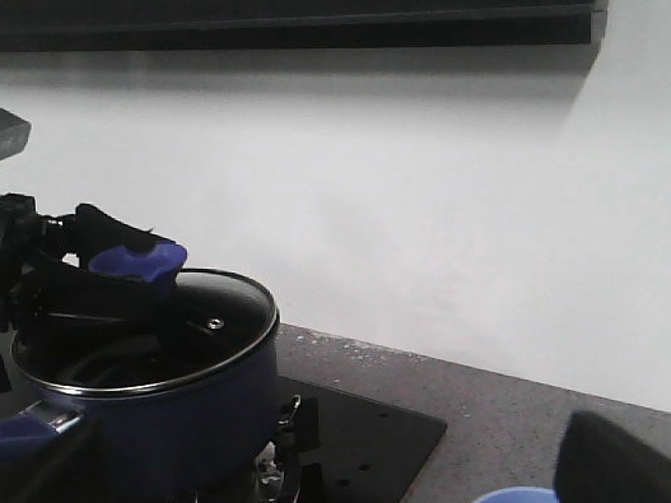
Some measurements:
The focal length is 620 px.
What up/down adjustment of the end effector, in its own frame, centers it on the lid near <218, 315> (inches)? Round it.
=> 4 inches down
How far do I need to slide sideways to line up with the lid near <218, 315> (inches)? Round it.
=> 3 inches to the left
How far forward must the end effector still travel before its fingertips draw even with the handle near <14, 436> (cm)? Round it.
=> 19 centimeters
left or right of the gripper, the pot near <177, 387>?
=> left
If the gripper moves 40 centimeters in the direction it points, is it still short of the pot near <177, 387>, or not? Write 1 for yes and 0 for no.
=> 0
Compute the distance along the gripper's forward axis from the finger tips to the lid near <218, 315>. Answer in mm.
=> 288 millimeters
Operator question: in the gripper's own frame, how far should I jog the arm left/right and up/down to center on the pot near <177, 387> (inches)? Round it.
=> 3 inches to the left, 4 inches down
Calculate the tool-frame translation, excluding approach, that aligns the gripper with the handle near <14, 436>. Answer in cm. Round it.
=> 17 centimeters to the left, 11 centimeters down
